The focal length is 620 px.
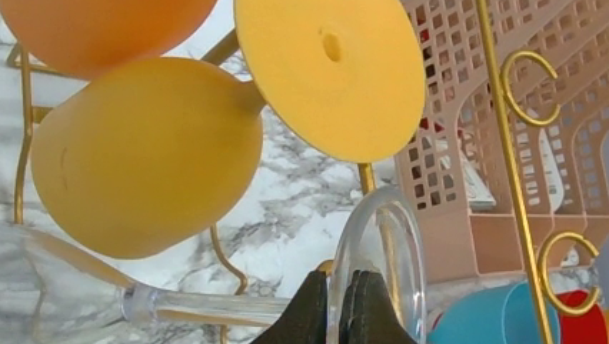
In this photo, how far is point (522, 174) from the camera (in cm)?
74.2

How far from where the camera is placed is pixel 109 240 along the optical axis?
276 mm

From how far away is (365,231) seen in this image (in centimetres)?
16.2

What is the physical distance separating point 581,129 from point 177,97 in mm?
745

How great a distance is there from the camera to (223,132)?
0.774ft

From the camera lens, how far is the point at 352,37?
199 millimetres

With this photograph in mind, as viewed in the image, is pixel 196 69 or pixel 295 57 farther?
pixel 196 69

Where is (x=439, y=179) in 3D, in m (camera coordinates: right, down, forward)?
(0.144, 0.008, 0.647)

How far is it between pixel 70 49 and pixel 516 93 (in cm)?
51.4

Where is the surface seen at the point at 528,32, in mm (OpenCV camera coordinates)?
(210, -131, 568)

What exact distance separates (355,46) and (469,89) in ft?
1.475

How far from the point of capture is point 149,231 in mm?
263

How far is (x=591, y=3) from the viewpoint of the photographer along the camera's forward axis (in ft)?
1.953

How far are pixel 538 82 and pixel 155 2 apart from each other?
491mm

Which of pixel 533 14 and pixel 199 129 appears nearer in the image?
pixel 199 129

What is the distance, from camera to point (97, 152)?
0.251 meters

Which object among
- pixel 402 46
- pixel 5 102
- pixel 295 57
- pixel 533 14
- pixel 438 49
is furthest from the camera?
pixel 438 49

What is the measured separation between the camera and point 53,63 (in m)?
0.289

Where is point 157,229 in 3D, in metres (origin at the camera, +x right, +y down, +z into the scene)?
(-0.059, 0.024, 0.262)

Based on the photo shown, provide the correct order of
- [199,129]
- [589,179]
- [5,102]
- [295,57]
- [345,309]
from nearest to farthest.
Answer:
[345,309] < [295,57] < [199,129] < [5,102] < [589,179]

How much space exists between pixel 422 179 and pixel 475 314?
193 mm

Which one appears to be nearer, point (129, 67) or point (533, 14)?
point (129, 67)

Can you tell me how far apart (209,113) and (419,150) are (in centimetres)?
46.6
